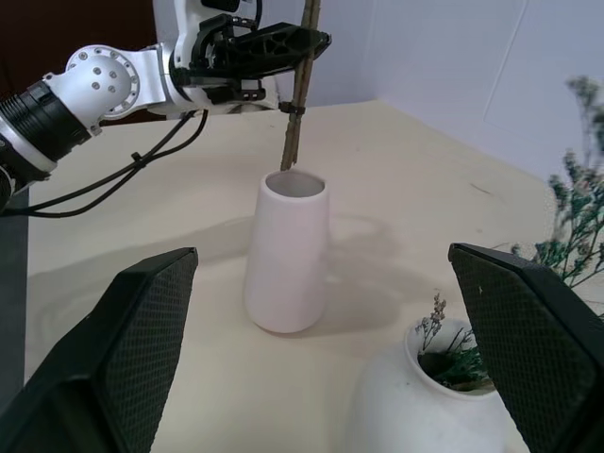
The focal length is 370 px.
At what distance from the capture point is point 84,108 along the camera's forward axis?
0.29 meters

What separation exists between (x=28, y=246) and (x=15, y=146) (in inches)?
6.84

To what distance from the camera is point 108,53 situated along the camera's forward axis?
30.0cm

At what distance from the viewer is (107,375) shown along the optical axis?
5.7cm

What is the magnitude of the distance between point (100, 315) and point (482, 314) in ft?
0.27

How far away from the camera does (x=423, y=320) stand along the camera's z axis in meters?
0.18

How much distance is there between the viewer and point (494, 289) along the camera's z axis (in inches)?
3.21

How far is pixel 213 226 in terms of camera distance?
18.05 inches

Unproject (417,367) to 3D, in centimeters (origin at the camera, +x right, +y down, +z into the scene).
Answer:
(5.5, 6.5, 16.7)

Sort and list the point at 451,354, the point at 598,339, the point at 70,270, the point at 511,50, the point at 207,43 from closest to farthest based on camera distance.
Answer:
the point at 598,339 < the point at 451,354 < the point at 207,43 < the point at 70,270 < the point at 511,50

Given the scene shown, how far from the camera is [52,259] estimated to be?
1.295ft

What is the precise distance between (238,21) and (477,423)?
297 mm

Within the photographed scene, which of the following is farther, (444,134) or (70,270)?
(444,134)

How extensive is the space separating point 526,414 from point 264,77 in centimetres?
27.5

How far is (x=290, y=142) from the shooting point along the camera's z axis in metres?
0.29

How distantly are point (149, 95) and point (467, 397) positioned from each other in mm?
312

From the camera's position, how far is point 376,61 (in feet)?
3.09

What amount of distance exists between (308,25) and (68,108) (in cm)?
19.6

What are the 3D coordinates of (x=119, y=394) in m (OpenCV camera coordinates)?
(-0.029, 0.028, 0.060)

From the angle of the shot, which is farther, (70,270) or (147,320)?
(70,270)

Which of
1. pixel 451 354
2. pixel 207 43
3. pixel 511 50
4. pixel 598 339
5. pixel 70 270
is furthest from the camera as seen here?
pixel 511 50

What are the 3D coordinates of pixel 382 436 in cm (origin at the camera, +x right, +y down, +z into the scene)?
(4.3, 10.5, 18.3)

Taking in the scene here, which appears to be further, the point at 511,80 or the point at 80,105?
the point at 511,80
